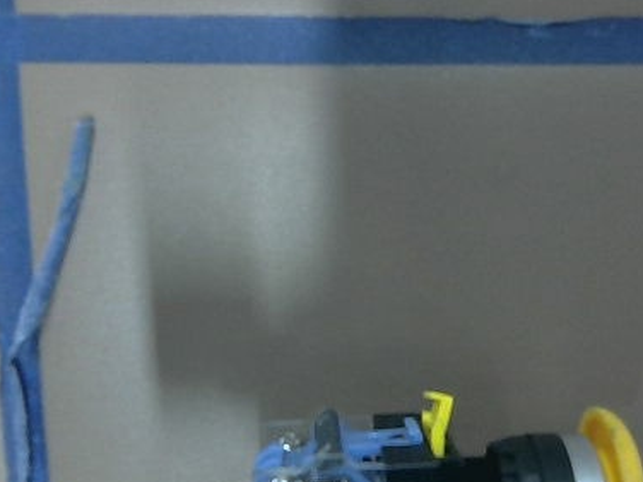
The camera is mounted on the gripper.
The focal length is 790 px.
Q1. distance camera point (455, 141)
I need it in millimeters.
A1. 174 mm.

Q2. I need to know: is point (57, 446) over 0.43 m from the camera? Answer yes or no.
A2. No

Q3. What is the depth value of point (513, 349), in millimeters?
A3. I'd say 180 mm.

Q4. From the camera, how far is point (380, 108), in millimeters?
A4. The camera is 174 mm from point (380, 108).

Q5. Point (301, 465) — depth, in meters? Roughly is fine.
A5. 0.14 m, roughly.

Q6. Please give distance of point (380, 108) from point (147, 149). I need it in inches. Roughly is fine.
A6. Looks like 2 in.

